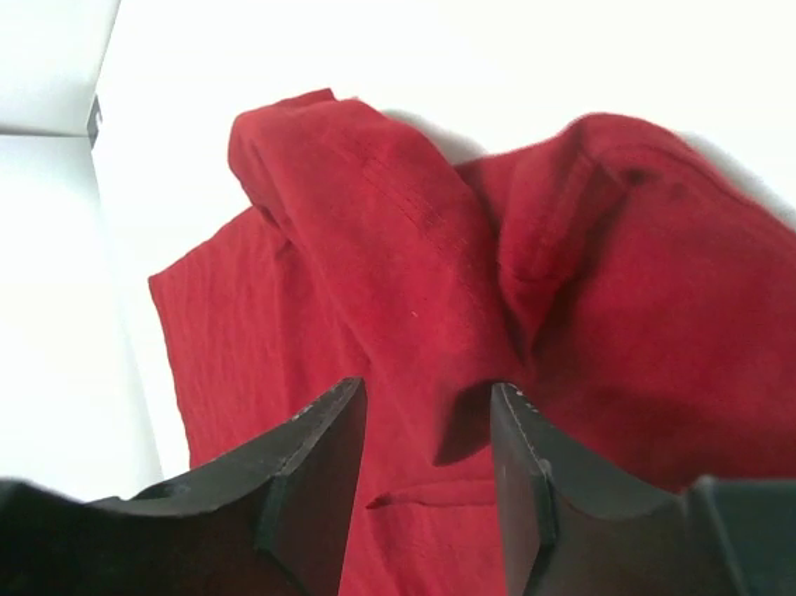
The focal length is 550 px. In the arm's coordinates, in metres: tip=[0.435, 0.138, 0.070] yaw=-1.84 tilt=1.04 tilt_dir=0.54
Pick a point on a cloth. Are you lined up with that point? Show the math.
Cloth: pixel (426, 396)
Where the gripper would land, going straight down: (475, 384)
Offset right in the image: about -0.017 m
Offset up in the image: about -0.008 m
Image right, in the arm's axes = (cos(yaw), sin(yaw)) = (cos(-1.84), sin(-1.84)) = (-0.266, -0.964)
Image up, in the arm's axes = (-sin(yaw), cos(yaw)) = (0.964, -0.266)
Move = offset right * image right + offset up * image up = -0.017 * (-0.266, -0.964) + (-0.008) * (0.964, -0.266) = (-0.003, 0.019) m
Goal = tip + move = (0.435, 0.138) + (-0.003, 0.019) = (0.432, 0.157) m
Distance to move = sqrt((-0.003)^2 + 0.019^2) = 0.019 m
Lined up (within 0.02 m)? 0.019 < 0.02, so yes
